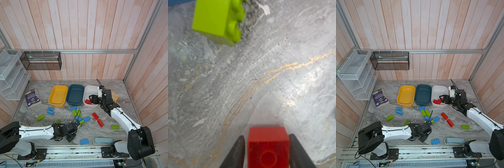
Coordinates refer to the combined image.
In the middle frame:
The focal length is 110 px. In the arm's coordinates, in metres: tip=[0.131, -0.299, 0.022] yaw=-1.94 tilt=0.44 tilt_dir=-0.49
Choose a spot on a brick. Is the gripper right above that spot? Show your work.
Brick: pixel (268, 151)
Spot straight below the gripper: (265, 142)
Gap right in the picture ~ 0.002 m
Gap up in the picture ~ 0.002 m
Picture right, in the arm's axes = (cos(yaw), sin(yaw)) = (cos(-1.94), sin(-1.94)) = (-0.361, -0.933)
Picture up, in the arm's axes = (-sin(yaw), cos(yaw)) = (0.933, -0.361)
Move = gap right * picture right + gap up * picture up = 0.002 * (-0.361, -0.933) + 0.002 * (0.933, -0.361) = (0.001, -0.003) m
Goal = tip + move = (0.131, -0.299) + (0.001, -0.003) = (0.132, -0.302) m
Length of the move = sqrt(0.001**2 + (-0.003)**2) = 0.003 m
Lined up (within 0.02 m)? 0.003 < 0.02, so yes
